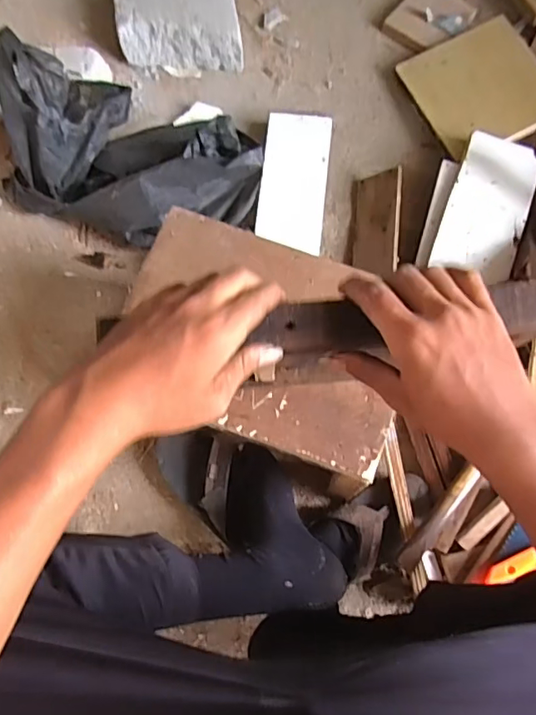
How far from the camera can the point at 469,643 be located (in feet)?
1.452

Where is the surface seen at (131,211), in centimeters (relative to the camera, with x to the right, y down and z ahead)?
(-19.9, -20.6, 82.2)

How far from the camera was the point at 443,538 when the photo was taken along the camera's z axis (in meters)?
0.695

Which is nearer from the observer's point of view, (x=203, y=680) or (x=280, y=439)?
(x=203, y=680)

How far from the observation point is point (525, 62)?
0.930m

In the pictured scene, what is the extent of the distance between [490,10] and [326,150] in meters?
0.424

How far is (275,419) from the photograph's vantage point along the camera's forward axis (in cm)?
55.3

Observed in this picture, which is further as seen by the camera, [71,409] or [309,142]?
[309,142]

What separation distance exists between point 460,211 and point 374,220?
128mm

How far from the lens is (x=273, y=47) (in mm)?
1022

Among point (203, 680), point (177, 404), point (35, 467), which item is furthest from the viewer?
point (203, 680)

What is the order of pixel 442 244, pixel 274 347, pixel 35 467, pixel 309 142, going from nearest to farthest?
pixel 35 467 < pixel 274 347 < pixel 442 244 < pixel 309 142

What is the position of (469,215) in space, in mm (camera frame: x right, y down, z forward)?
(301, -204, 828)

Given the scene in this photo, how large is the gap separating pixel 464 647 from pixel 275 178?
2.384 feet

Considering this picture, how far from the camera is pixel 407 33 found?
101.4 cm

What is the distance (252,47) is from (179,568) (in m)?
0.896

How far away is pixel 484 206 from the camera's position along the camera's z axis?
2.726 ft

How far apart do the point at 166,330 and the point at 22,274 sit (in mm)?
656

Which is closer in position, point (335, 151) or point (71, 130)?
point (71, 130)

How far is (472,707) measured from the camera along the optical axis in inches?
16.26

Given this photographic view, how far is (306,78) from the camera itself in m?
1.001

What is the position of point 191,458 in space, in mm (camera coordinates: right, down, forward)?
(-107, 143, 719)

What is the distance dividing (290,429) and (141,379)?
276 millimetres
